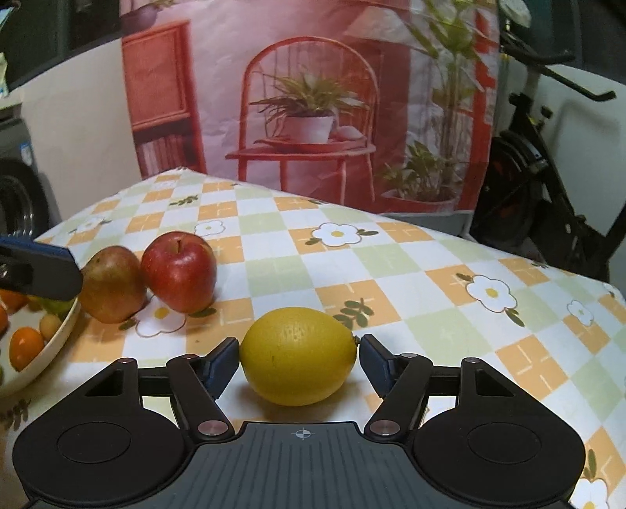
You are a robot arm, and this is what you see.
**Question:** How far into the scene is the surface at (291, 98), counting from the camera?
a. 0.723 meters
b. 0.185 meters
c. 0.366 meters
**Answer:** a

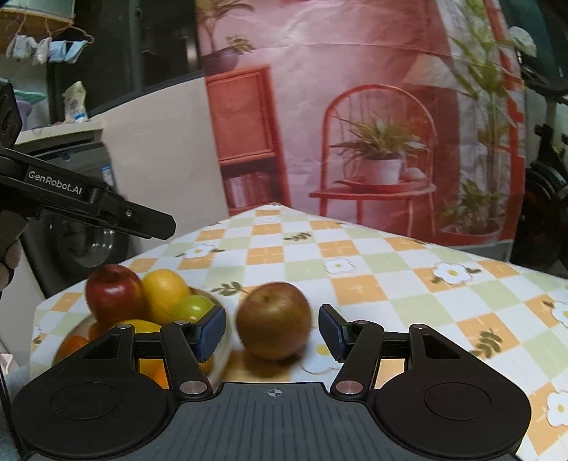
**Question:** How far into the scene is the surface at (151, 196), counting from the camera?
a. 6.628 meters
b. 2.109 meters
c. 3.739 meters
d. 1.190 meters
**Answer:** d

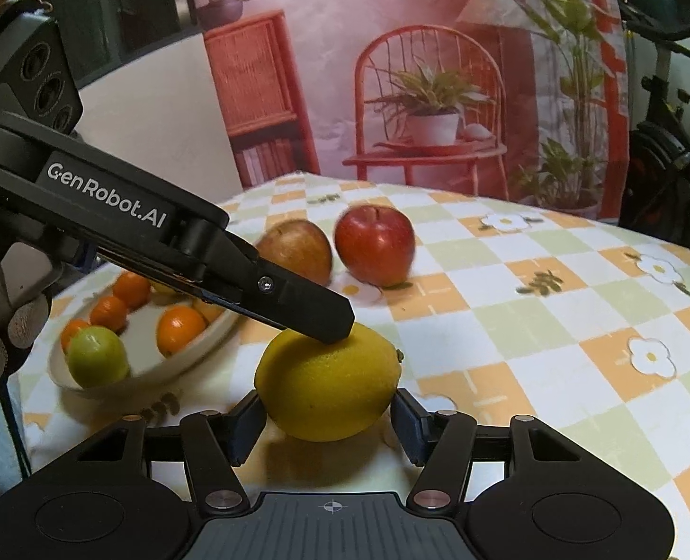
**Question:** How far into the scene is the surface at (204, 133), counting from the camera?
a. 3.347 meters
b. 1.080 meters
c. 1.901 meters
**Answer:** b

